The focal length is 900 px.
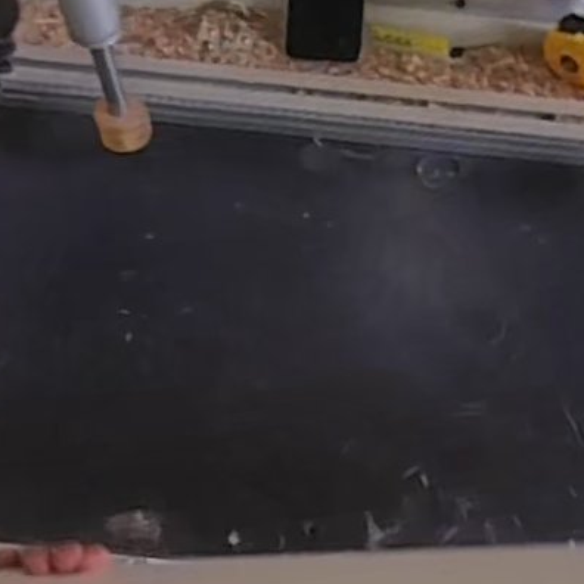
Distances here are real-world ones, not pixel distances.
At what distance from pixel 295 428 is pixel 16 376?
0.738 feet

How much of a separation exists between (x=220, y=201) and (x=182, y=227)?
4.1 cm

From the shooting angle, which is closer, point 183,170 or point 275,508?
point 275,508

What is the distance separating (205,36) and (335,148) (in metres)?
0.161

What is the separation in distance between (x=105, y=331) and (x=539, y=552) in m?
0.376

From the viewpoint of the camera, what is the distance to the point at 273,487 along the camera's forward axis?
68.5 cm

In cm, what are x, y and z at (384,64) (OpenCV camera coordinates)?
(8.6, -21.2, 84.0)

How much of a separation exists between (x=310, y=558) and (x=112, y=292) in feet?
0.883

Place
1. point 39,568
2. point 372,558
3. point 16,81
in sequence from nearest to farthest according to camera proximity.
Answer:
point 39,568, point 372,558, point 16,81

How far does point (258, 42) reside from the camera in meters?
0.836

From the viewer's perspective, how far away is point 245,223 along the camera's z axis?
30.70 inches

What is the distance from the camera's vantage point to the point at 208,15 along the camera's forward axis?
0.854 metres

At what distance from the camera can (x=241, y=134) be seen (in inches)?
31.98

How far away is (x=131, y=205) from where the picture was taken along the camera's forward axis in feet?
2.580

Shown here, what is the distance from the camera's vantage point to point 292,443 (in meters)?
0.701

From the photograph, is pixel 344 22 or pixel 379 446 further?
pixel 344 22

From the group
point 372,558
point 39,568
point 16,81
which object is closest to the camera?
point 39,568

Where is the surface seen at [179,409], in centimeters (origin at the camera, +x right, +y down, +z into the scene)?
(-8.8, 9.2, 71.1)

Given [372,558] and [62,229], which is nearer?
[372,558]

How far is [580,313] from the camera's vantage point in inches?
29.21

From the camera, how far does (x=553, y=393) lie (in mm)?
714

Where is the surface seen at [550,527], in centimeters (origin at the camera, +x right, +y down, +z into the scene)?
(19.5, 17.7, 66.7)

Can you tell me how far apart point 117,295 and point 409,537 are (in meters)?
0.305
